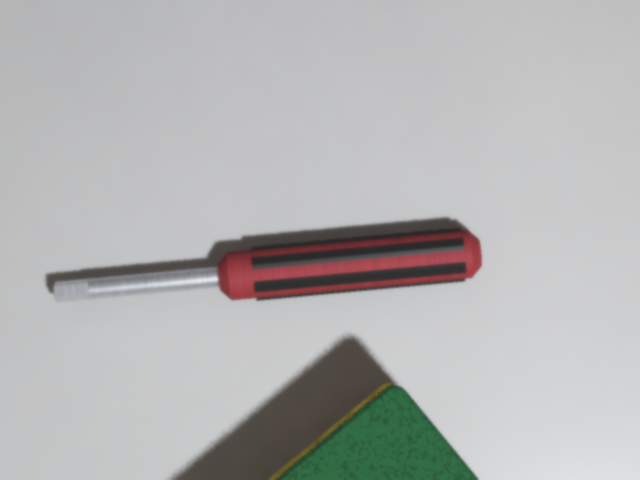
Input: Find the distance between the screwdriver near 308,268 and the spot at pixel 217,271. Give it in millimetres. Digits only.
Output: 26
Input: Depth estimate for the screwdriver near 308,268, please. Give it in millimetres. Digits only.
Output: 419
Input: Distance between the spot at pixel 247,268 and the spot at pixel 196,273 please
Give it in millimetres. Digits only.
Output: 15
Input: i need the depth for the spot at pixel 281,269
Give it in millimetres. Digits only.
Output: 419
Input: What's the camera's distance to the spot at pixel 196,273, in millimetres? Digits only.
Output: 423
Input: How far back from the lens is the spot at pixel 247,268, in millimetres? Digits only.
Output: 419
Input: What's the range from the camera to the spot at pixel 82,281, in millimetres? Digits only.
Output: 424
